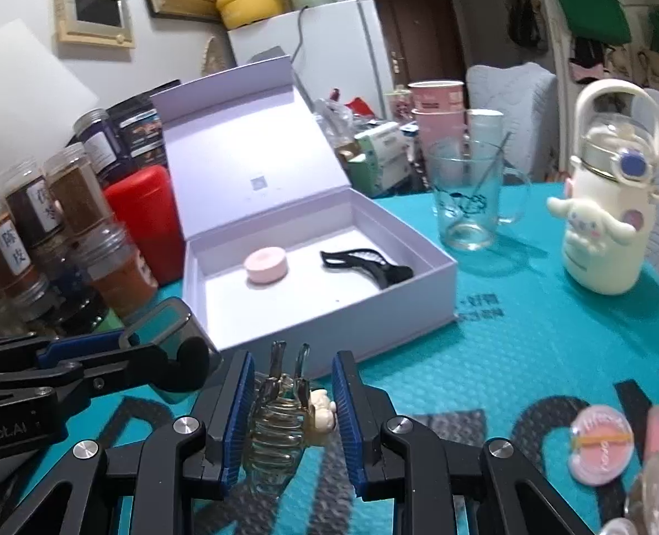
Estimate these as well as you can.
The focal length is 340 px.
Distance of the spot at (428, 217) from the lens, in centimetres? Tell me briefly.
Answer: Roughly 44.6cm.
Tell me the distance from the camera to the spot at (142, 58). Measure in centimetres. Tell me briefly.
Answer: Approximately 63.7cm.
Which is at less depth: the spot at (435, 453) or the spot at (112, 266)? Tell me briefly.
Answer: That would be the spot at (435, 453).
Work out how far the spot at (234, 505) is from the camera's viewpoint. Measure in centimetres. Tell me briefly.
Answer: It's 17.3cm away.
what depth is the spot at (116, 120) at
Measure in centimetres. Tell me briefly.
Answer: The camera is 42.2cm from the spot at (116, 120).
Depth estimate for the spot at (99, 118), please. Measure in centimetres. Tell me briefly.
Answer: About 37.4cm.
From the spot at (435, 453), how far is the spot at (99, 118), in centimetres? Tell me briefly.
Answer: Estimated: 53.3cm.
